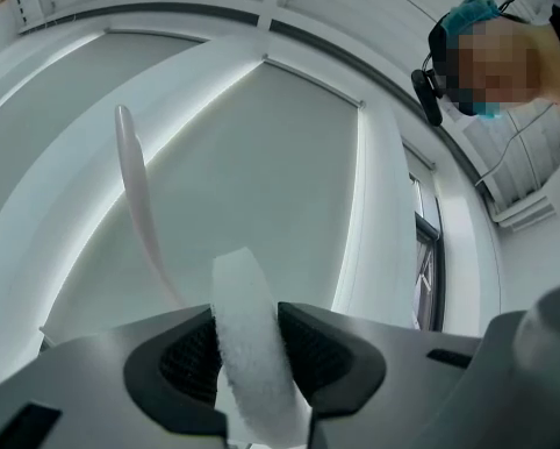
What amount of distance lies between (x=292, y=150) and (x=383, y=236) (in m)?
0.496

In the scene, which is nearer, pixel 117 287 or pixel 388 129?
pixel 117 287

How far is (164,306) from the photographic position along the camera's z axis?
38.7 cm

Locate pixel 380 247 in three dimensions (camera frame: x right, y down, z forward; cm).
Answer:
(33.3, 7.5, 55.5)

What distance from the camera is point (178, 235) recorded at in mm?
461

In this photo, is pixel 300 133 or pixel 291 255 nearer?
pixel 291 255

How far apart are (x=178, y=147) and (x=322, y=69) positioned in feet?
3.828

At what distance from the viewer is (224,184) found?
22.35 inches

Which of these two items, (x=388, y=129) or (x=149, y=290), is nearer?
(x=149, y=290)

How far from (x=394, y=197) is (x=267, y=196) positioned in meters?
0.461

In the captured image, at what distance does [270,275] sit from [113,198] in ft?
1.826

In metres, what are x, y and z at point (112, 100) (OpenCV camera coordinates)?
(-0.525, -0.406, 0.336)

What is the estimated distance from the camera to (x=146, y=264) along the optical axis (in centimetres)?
40.3

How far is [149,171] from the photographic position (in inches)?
19.04

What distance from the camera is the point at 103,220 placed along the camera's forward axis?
38.3 cm

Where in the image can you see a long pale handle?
(137, 207)

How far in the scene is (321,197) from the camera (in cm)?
69.8

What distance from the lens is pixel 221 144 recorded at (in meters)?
0.618
